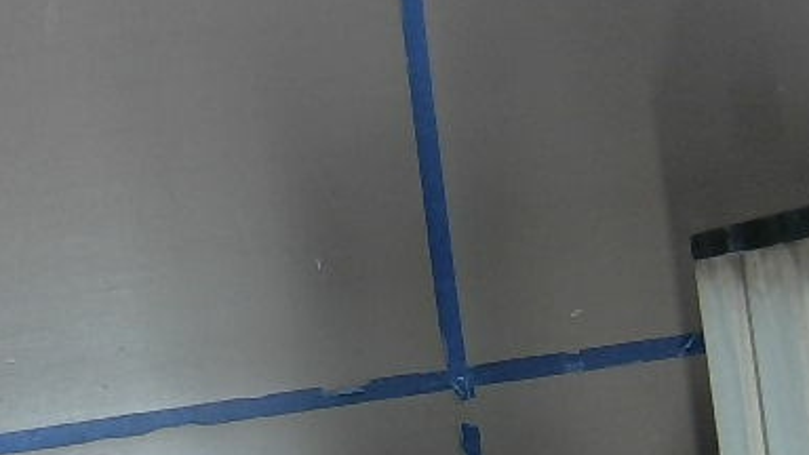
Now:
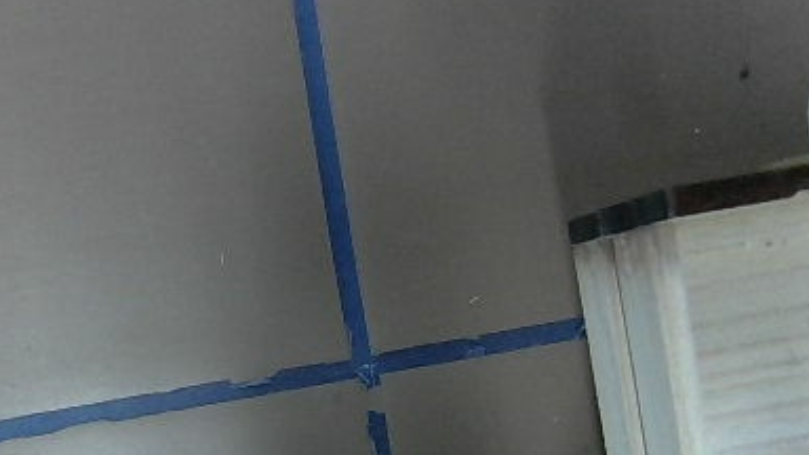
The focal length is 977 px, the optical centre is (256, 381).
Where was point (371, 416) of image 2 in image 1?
[465, 428]
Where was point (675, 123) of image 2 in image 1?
[791, 137]
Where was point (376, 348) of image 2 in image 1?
[472, 360]
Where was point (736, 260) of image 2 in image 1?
out of view
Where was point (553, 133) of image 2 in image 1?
[663, 145]
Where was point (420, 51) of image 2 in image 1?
[528, 58]
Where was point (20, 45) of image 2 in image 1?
[124, 45]
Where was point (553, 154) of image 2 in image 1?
[662, 166]
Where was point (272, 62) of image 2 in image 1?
[377, 66]
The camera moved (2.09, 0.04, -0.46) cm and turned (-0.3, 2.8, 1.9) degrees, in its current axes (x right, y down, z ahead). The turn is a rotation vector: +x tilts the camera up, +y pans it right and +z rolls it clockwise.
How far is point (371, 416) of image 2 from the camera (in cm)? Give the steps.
In image 1: (465, 428)
Lens distortion: small
Without the rotation = (465, 428) rotated by (0.3, -2.8, -1.9) degrees = (417, 416)
Disparity in x = 417 - 371 = 46 px
Pixels from centre = 417 - 256 = 161 px
Depth = (focal length * move right - pixels from centre * move ahead) / disparity = (977 * 2.09 - 161 * (-0.46)) / 46 = (2041.93 - (-74.06)) / 46 = 2115.99 / 46 = 46.0 cm
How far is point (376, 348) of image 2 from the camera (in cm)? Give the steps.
In image 1: (472, 360)
Lens distortion: small
Without the rotation = (472, 360) rotated by (0.3, -2.8, -1.9) degrees = (422, 349)
Disparity in x = 422 - 376 = 46 px
Pixels from centre = 422 - 256 = 166 px
Depth = (focal length * move right - pixels from centre * move ahead) / disparity = (977 * 2.09 - 166 * (-0.46)) / 46 = (2041.93 - (-76.36)) / 46 = 2118.29 / 46 = 46.0 cm
